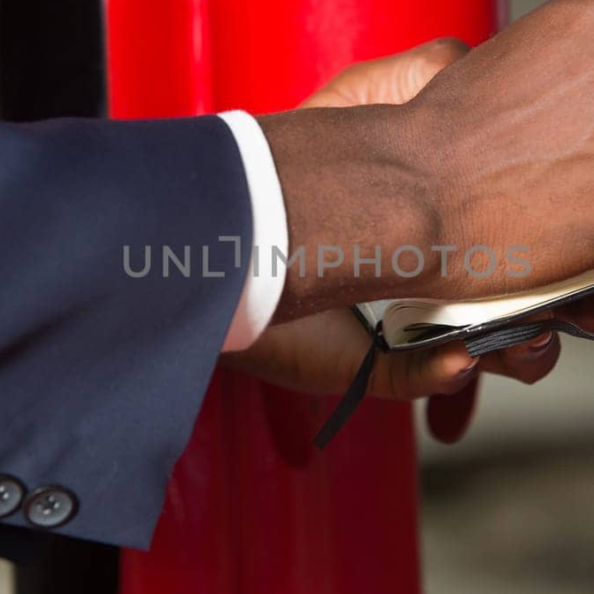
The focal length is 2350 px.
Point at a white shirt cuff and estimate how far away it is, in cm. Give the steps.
Location: (262, 235)
Opposite edges: (253, 119), (259, 336)
Apparent span = √((259 - 253)² + (336 - 119)²) = 217 px
Physical span ≈ 6.0 cm
Distance = focal length × physical span / apparent span = 2350 × 6.0 / 217 = 65.0 cm
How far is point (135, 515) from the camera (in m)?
0.642
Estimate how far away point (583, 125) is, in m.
0.657
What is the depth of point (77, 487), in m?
0.642
